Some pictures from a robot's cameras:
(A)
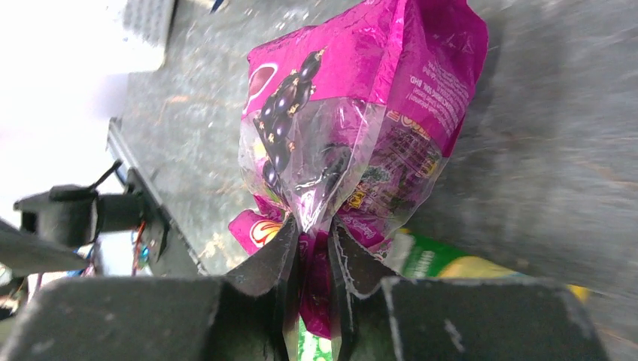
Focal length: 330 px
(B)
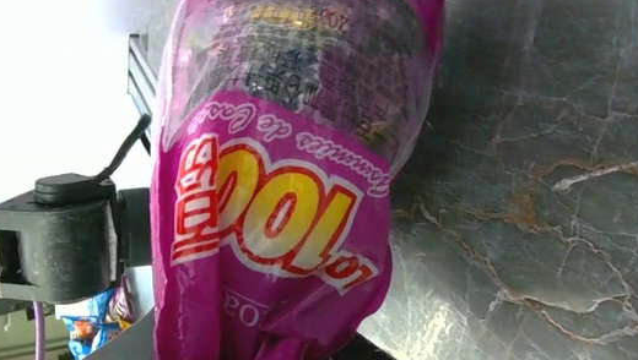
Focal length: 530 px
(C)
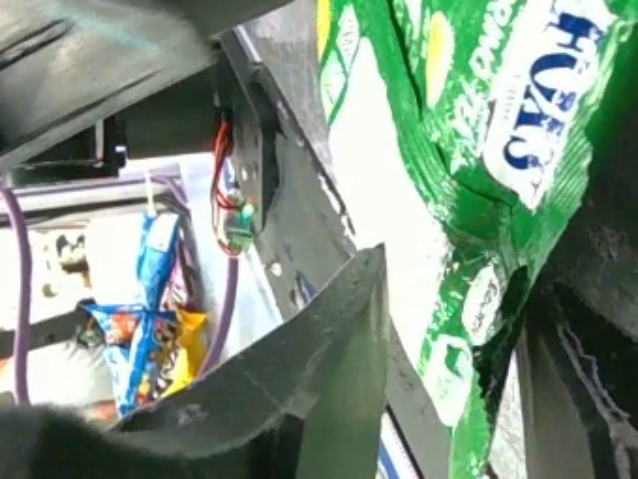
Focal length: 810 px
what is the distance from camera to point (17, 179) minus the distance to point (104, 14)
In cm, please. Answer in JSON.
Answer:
{"estimate_cm": 24.8}
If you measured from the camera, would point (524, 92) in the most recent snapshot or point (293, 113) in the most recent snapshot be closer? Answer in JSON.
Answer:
{"estimate": "point (524, 92) in the most recent snapshot"}
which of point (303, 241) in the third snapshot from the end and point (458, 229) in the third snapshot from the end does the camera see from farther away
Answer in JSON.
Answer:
{"estimate": "point (458, 229) in the third snapshot from the end"}
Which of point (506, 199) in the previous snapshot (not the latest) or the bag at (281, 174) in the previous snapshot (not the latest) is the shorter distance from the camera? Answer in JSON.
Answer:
{"estimate": "bag at (281, 174) in the previous snapshot (not the latest)"}
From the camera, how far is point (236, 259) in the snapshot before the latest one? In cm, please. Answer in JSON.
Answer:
{"estimate_cm": 8.6}
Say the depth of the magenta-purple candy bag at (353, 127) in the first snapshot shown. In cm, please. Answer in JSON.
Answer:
{"estimate_cm": 11.5}
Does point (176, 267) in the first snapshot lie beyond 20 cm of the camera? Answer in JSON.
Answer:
{"estimate": true}
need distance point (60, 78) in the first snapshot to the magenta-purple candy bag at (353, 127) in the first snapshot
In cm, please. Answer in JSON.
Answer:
{"estimate_cm": 75.3}
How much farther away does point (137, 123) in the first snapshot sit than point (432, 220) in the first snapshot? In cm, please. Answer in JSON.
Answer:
{"estimate_cm": 40.0}
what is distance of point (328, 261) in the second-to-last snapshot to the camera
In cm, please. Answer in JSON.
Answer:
{"estimate_cm": 9.1}
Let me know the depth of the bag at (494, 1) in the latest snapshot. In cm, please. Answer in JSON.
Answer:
{"estimate_cm": 10.8}
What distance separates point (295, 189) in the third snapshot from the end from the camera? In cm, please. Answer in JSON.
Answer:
{"estimate_cm": 12.2}
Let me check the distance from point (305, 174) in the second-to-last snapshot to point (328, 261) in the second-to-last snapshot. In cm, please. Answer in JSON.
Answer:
{"estimate_cm": 1.5}
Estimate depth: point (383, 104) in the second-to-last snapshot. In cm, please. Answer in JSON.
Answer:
{"estimate_cm": 10.5}
